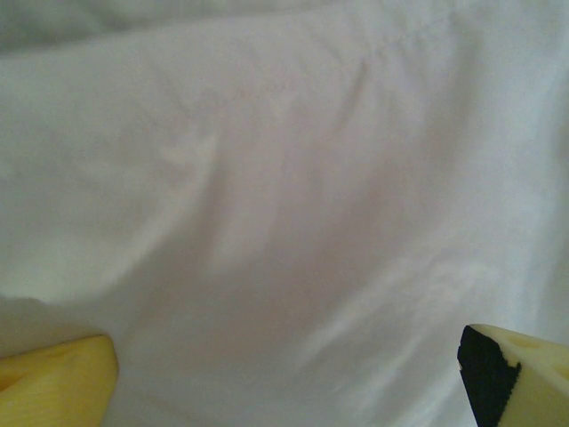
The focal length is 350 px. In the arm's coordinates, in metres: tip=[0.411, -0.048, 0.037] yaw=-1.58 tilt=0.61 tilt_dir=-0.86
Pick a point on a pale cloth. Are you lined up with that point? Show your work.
Pale cloth: pixel (284, 222)
Spot straight below the gripper: (252, 316)
Error right in the picture: about 0.012 m
Error up in the picture: about 0.030 m
Picture right, in the arm's axes = (cos(yaw), sin(yaw)) = (cos(-1.58), sin(-1.58)) = (-0.009, -1.000)
Picture up, in the arm's axes = (-sin(yaw), cos(yaw)) = (1.000, -0.009)
Move = error right * picture right + error up * picture up = 0.012 * (-0.009, -1.000) + 0.030 * (1.000, -0.009) = (0.030, -0.012) m
Target = tip + move = (0.411, -0.048) + (0.030, -0.012) = (0.441, -0.060) m
Distance to move = sqrt(0.030^2 + (-0.012)^2) = 0.032 m
Lined up (within 0.02 m)? 0.032 >= 0.02, so no
